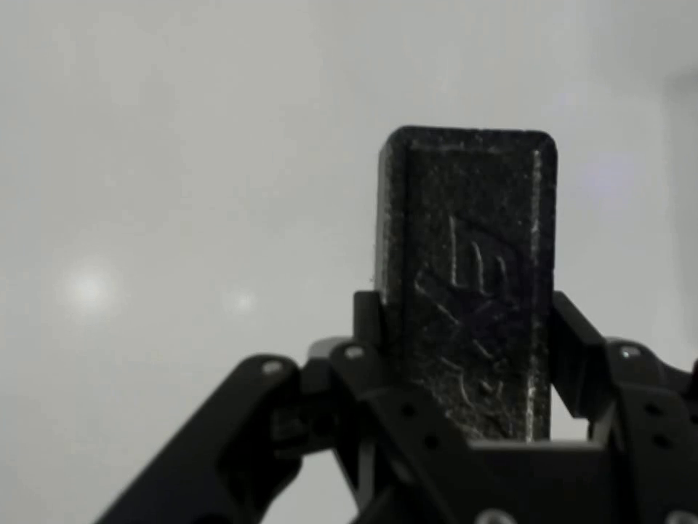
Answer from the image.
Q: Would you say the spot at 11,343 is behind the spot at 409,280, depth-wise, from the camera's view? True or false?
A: True.
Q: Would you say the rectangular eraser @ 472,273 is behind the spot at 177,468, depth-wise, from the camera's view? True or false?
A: True.
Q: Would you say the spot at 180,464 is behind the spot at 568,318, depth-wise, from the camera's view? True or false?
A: False.
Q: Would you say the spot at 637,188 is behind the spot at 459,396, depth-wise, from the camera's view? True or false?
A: True.
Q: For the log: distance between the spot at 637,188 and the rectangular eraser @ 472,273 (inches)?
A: About 8.0 inches apart.
